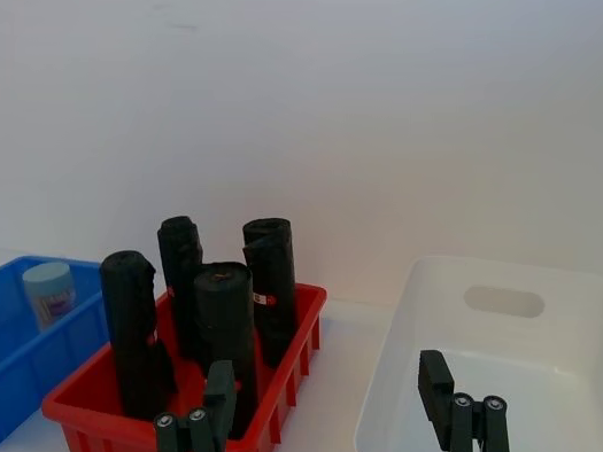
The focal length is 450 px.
<question>Determine whether the surface at (411,328) is positioned at a distance of less than 1000mm from the camera. Yes or no?</question>
<answer>yes</answer>
<question>What's the z-distance of the surface at (217,24) from the camera? I need it in mm.</question>
<answer>537</answer>
<question>Give me the range from the camera to the surface at (480,182). I need it in mm.</question>
<answer>506</answer>
<question>distance from camera to the surface at (439,154)? I need it in mm.</question>
<answer>509</answer>
<question>Range to the surface at (450,250)? I need it in mm.</question>
<answer>547</answer>
<question>Looking at this photo, what's the depth of the surface at (146,174)? I need it in mm.</question>
<answer>646</answer>
<question>i need the depth for the surface at (423,186)
I need it in mm.</question>
<answer>529</answer>
